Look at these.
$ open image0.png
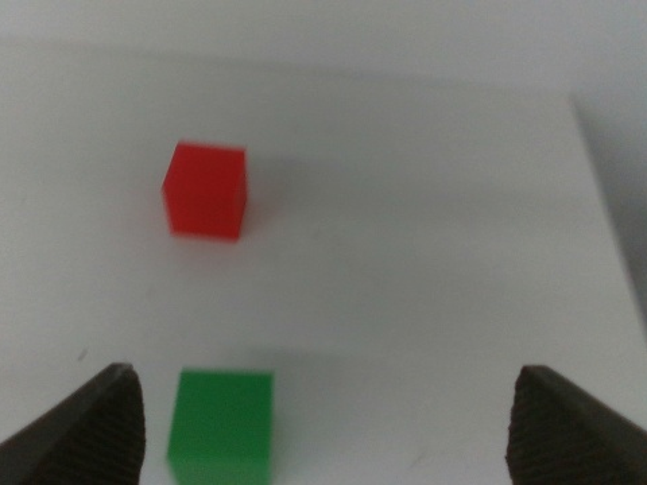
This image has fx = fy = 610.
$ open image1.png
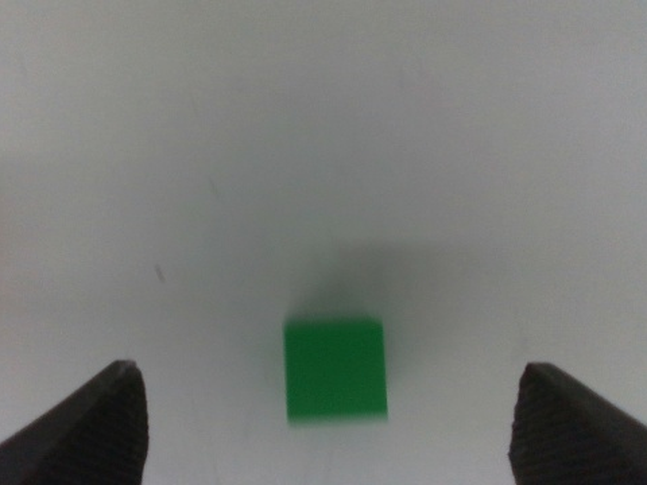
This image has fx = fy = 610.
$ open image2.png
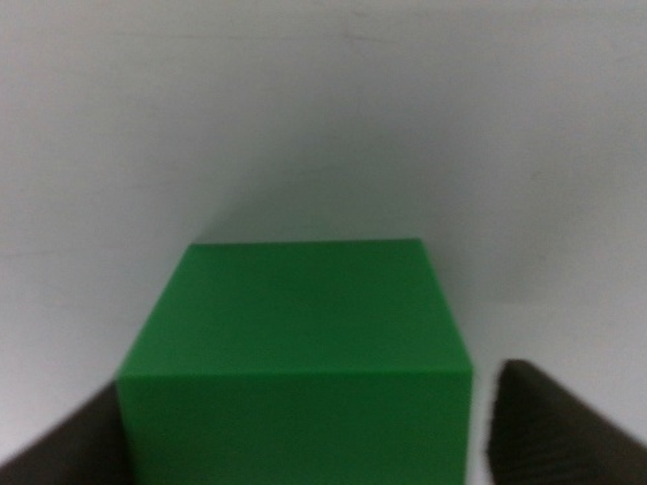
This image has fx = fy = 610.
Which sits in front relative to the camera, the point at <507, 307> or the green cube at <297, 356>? The green cube at <297, 356>
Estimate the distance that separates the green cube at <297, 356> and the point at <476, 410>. ~69 mm
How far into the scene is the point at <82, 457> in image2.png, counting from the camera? ~80 mm
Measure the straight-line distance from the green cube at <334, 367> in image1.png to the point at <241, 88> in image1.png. ~168 mm
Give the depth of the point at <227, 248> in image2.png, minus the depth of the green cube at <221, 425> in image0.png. -174 mm
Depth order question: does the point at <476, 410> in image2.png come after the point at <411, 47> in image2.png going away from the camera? Yes
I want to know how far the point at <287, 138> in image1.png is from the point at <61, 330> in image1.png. ~168 mm
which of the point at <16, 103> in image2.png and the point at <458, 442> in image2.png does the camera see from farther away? The point at <16, 103> in image2.png
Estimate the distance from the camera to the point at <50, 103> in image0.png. ~493 mm
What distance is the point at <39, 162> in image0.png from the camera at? ~456 mm
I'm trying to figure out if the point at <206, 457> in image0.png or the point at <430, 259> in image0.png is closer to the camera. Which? The point at <206, 457> in image0.png
